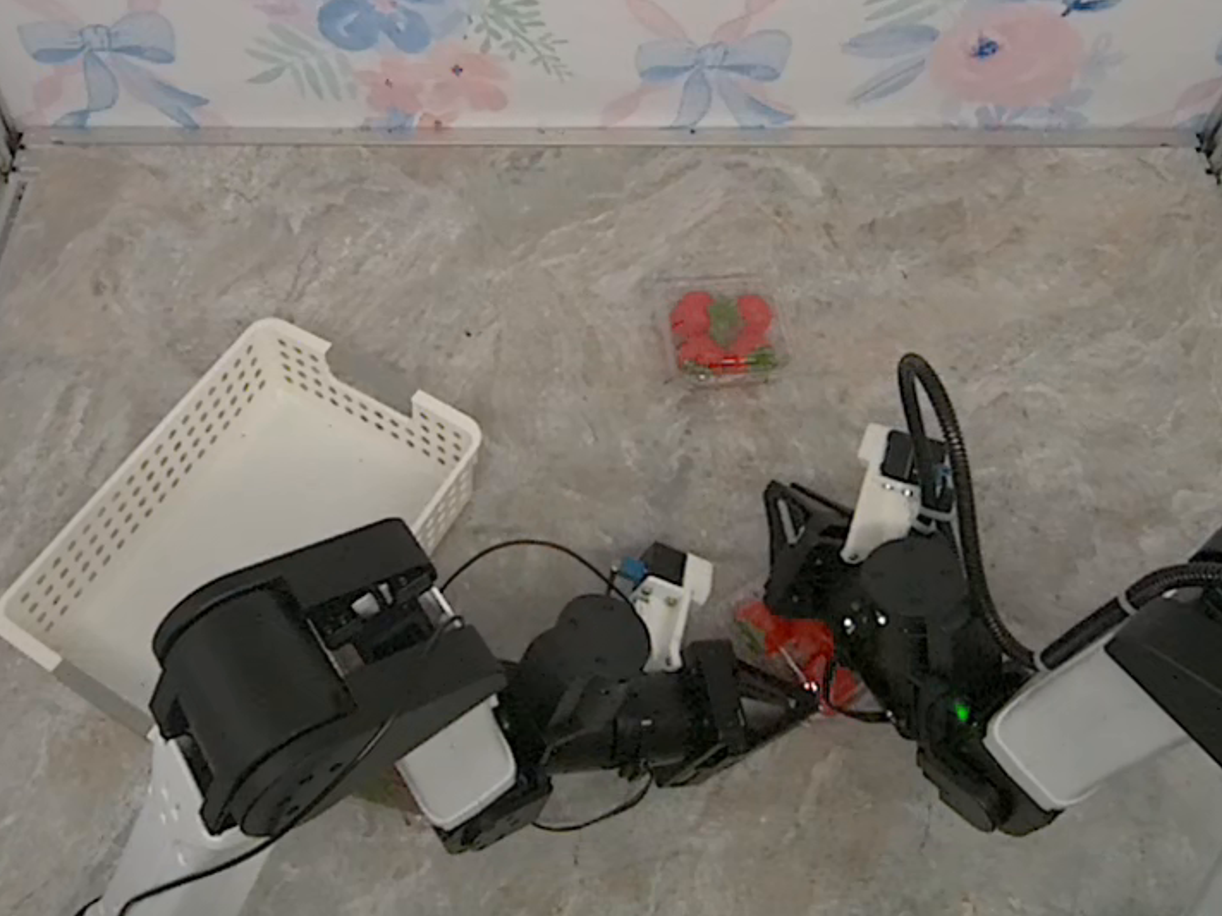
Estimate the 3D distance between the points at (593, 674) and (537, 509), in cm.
27.1
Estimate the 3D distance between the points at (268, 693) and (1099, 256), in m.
0.900
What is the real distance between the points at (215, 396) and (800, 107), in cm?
62.5
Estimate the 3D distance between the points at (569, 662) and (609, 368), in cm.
38.4
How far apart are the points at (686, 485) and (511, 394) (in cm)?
16.2
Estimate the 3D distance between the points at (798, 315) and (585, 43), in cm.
31.8
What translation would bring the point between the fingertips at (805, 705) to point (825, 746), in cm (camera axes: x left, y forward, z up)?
-1.6, 1.0, -3.2
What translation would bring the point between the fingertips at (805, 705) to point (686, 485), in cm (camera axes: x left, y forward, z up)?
6.4, 13.9, 12.5
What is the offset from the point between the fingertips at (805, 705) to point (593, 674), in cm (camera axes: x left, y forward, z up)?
14.9, -14.4, 6.6
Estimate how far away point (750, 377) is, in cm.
105.3
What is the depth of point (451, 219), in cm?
117.6
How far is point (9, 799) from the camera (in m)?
0.849
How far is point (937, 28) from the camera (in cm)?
118.7
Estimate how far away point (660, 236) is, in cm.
116.9
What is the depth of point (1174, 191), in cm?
120.6
